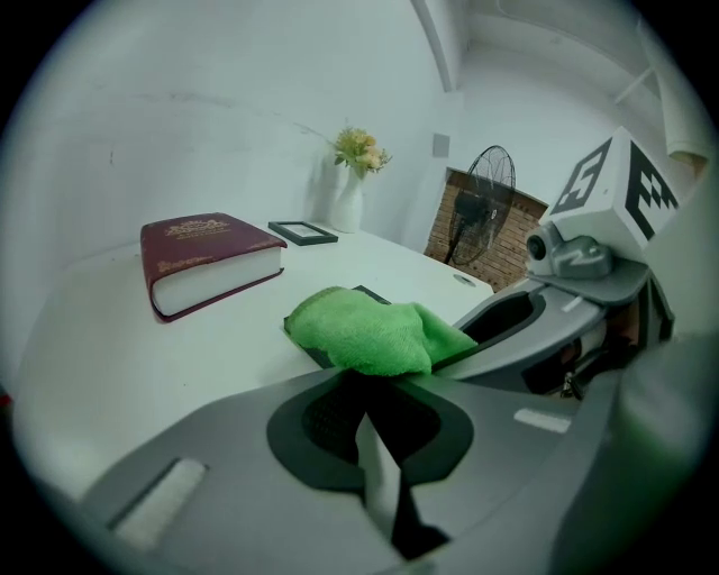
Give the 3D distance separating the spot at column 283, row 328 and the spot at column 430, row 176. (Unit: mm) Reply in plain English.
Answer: Measured in 3D, the distance from the spot at column 283, row 328 to the spot at column 430, row 176 is 1828 mm.
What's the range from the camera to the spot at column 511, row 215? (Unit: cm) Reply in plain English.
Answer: Relative to the camera, the spot at column 511, row 215 sits at a depth of 126.1 cm.
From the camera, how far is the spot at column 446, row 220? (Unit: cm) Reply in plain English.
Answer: From where the picture was taken, the spot at column 446, row 220 is about 160.1 cm away.
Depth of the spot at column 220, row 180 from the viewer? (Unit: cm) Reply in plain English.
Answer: The range from the camera to the spot at column 220, row 180 is 26.7 cm.
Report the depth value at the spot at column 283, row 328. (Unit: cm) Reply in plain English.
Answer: The estimated depth of the spot at column 283, row 328 from the camera is 14.3 cm.
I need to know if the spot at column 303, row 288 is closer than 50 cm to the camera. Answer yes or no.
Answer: yes
